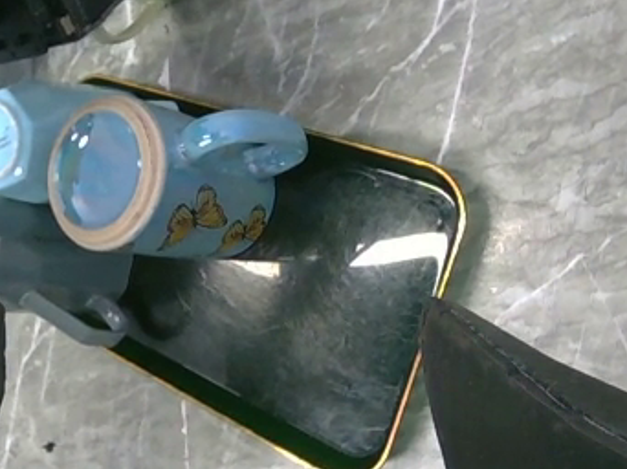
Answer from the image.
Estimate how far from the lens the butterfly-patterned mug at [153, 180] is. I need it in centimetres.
36.3 cm
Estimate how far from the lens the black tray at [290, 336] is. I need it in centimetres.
44.2 cm
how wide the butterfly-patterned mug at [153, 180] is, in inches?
3.1 in
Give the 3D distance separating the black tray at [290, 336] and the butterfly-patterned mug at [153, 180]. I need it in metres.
0.141 m
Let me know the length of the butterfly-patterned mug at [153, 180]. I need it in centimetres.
13.4 cm
